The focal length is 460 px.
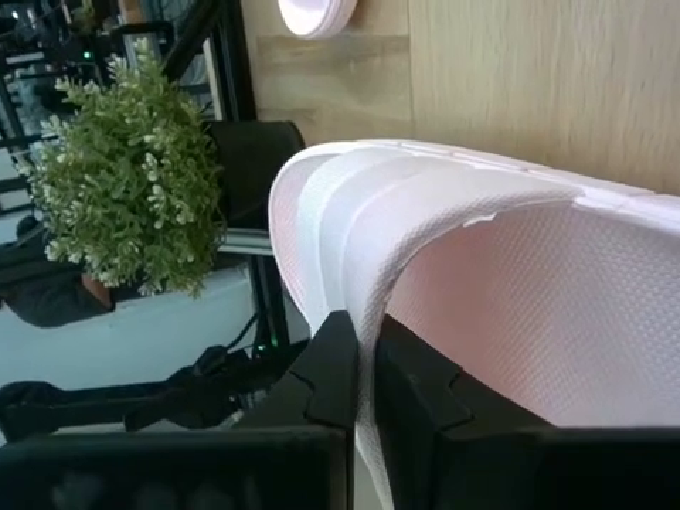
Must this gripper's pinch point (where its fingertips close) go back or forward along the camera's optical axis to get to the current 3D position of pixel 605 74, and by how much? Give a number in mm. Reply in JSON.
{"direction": "forward", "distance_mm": 51}

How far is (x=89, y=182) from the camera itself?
31.2 cm

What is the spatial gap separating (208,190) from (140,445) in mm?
307

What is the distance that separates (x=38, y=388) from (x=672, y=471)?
0.70 meters

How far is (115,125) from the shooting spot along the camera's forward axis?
0.33m

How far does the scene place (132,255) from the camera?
0.33m

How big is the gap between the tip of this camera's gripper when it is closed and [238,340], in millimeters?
582

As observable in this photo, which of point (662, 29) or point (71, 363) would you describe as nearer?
point (662, 29)

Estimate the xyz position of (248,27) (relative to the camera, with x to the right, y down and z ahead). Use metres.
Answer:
(-0.091, -0.226, 0.451)

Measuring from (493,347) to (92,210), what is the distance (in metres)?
0.28

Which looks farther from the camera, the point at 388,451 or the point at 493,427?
the point at 388,451

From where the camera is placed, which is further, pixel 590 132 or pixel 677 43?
pixel 590 132

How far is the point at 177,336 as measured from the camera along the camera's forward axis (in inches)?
144.30

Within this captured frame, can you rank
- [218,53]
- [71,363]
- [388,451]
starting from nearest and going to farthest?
[388,451] → [218,53] → [71,363]

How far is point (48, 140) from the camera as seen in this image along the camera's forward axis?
0.33 m

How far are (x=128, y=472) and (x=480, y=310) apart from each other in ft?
0.44

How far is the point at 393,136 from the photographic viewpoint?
0.928ft

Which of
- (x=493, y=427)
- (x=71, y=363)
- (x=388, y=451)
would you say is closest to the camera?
(x=493, y=427)

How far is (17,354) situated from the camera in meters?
3.43

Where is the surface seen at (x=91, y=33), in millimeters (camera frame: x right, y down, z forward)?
(-832, -742, 1498)

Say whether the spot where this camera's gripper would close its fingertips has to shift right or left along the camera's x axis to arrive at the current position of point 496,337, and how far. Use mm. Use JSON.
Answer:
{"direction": "right", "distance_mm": 44}

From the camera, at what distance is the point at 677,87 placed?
14.3 cm

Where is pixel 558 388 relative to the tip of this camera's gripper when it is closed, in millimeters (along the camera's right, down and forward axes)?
(63, 26, 41)

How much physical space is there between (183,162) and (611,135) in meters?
0.25

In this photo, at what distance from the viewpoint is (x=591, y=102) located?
168mm

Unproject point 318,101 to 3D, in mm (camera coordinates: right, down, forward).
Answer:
(-17, -121, 360)

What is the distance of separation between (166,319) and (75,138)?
140.73 inches
